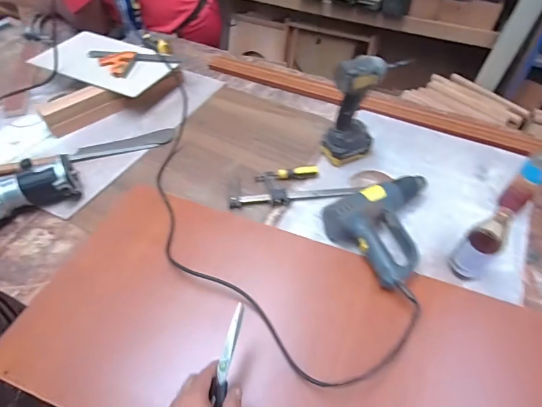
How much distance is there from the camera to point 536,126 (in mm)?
1592

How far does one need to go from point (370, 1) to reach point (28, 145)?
1.700 meters

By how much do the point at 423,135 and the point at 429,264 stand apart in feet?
1.409

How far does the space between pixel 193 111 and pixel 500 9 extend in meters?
1.514

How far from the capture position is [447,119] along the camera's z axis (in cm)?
99.9

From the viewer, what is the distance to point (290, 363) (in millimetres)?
555

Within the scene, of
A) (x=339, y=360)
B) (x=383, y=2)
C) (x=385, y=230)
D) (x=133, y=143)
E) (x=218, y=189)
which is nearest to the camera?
(x=339, y=360)

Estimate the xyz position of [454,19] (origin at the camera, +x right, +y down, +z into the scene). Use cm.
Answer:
(89.8, -89.6, 176.0)

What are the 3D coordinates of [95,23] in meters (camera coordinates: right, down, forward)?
(-0.579, -0.593, 1.236)

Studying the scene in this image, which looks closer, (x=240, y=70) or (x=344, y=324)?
(x=344, y=324)

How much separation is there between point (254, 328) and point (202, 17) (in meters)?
1.220

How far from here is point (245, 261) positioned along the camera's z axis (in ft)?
2.194

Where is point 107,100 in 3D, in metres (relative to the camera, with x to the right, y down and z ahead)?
(-0.433, -0.270, 0.982)

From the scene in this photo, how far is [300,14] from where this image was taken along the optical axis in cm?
207.7

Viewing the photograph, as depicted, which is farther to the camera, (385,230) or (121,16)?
(121,16)

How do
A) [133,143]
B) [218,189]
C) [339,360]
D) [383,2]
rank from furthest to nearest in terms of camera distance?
[383,2], [133,143], [218,189], [339,360]

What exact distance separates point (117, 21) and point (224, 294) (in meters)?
1.071

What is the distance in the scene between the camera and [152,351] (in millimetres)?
586

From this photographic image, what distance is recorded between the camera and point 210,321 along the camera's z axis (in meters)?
0.598

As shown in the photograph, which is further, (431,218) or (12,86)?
(12,86)

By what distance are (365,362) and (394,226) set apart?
0.890 ft

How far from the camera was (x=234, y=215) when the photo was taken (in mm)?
749

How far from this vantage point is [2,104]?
1015mm
